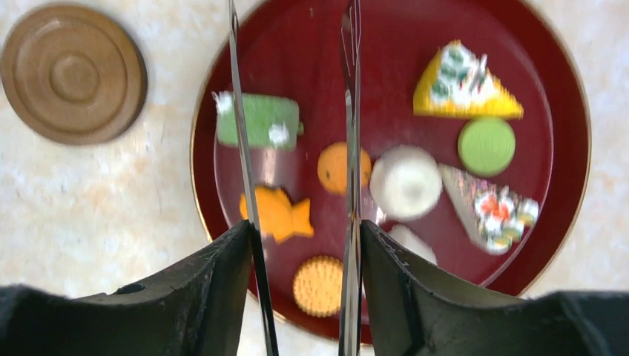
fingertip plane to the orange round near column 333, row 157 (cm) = 10
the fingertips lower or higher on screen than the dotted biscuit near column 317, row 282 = higher
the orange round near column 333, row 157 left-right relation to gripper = right
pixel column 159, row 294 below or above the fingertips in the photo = below
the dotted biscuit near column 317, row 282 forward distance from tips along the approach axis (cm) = 3
